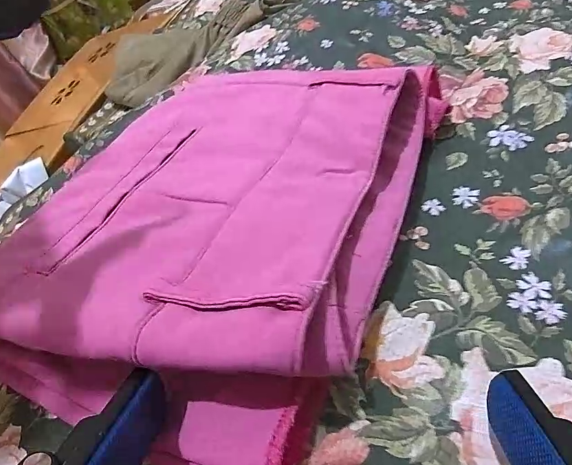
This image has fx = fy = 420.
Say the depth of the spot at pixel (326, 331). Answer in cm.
The depth is 12.9 centimeters.
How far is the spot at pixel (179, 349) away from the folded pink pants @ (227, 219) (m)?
Somewhere around 0.064 meters.
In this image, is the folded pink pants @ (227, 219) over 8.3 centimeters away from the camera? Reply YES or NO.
YES
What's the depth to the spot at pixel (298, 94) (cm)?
It's 23.8 centimeters away.
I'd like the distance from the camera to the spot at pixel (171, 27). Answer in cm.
62.7 centimeters or so.
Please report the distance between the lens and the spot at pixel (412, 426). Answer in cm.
11.9 centimeters, roughly.
